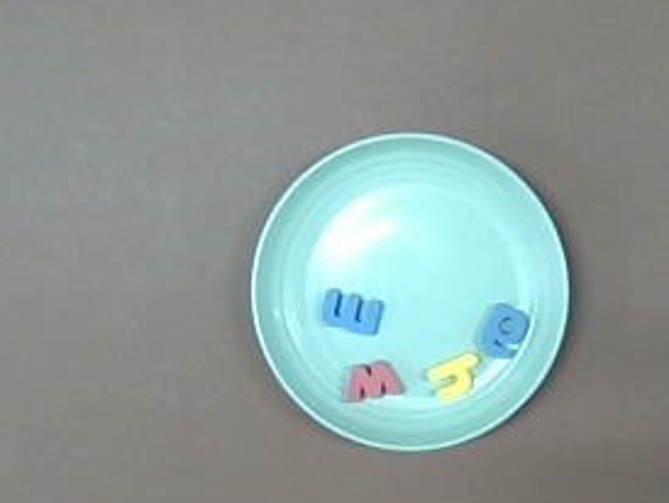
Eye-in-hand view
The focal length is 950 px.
the green plate at (411, 291) width estimate - 198mm
